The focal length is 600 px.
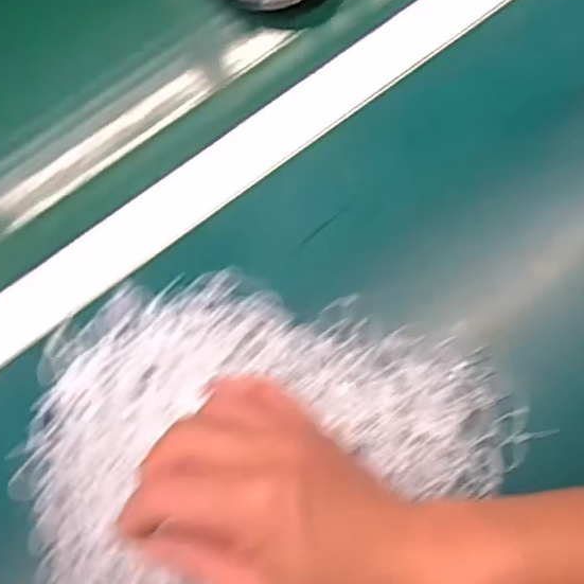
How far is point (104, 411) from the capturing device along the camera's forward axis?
0.363 meters

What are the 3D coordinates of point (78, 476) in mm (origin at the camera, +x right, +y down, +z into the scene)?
(-120, 109, 358)

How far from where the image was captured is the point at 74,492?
35.6 cm

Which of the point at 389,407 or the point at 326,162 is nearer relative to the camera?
the point at 389,407

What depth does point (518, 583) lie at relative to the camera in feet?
0.783

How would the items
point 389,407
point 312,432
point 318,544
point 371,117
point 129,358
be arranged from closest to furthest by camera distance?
point 318,544, point 312,432, point 389,407, point 129,358, point 371,117

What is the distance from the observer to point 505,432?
0.338 m

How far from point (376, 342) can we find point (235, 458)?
145 mm

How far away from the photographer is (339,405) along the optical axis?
34.0 centimetres

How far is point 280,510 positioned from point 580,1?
0.430 metres

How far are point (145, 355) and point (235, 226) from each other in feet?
0.377

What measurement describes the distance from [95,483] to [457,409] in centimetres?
21.1

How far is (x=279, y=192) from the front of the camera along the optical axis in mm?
446

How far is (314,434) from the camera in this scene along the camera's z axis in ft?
0.867

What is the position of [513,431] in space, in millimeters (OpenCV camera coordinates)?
(134, 85, 339)

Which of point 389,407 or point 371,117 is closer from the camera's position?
point 389,407

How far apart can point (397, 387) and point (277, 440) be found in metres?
0.115

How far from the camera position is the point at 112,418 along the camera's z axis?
360 millimetres

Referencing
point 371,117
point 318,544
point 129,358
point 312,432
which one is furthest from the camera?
point 371,117

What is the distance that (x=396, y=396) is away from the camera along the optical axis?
13.49 inches

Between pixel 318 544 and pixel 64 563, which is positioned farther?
pixel 64 563

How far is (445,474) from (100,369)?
0.213 metres

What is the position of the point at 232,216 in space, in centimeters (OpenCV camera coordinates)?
(-3.8, -4.8, 43.7)
